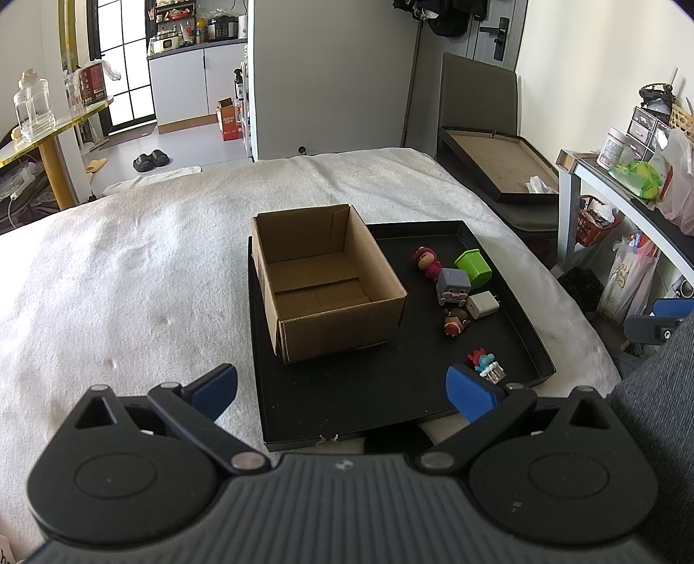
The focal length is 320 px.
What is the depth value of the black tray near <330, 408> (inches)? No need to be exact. 14 inches
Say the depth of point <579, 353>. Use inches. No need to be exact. 16 inches
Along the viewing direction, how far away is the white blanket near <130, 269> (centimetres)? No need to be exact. 50 centimetres
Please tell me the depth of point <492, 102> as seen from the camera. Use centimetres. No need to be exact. 92 centimetres
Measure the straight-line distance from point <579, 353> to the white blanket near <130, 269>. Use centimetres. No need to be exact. 79 centimetres
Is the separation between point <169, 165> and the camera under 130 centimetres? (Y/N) N
